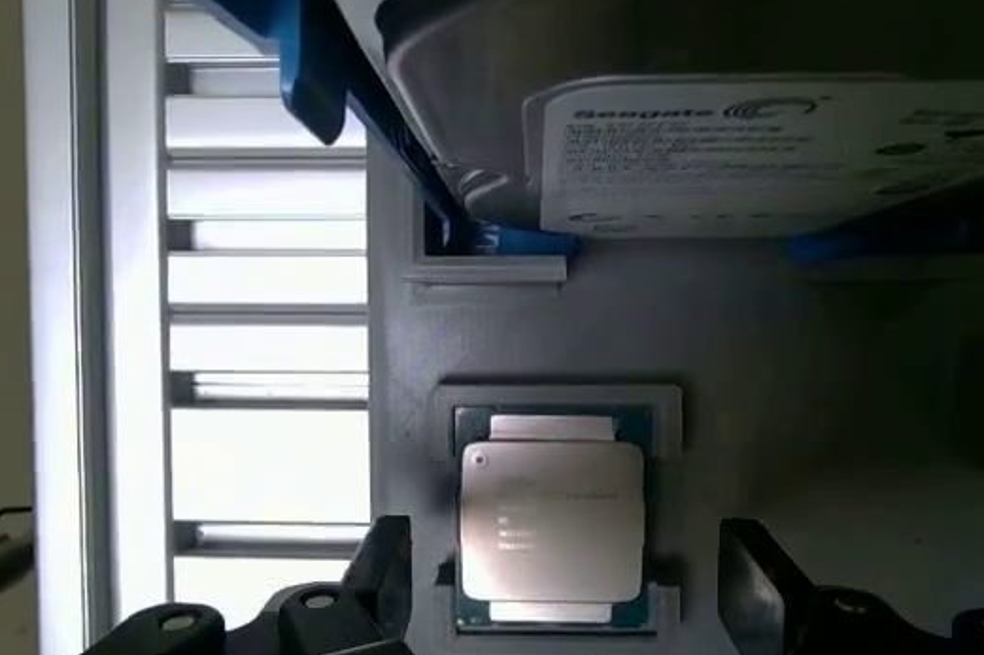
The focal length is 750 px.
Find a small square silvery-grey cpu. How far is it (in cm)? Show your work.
Pixel: (550, 508)
Endpoints: (459, 521), (643, 521)
Apparent size = 643 - 459 = 184 px
True size ~ 4.2 cm
Distance = focal length * true size / apparent size = 750 * 4.2 / 184 = 17.1 cm
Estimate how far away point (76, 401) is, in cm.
19.3
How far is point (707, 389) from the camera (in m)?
0.181
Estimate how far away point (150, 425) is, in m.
0.195
